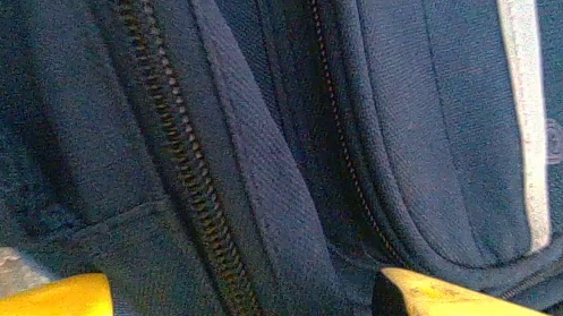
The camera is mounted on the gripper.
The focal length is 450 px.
(1) How far do I shift left or right to line up with the bag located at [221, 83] in m? Format: JSON Positive means right.
Solution: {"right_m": -0.003}
(2) Determine, in the wrist camera frame, whether the TCP must shift up or down to point straight at the bag. Format: JSON
Solution: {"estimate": "up"}
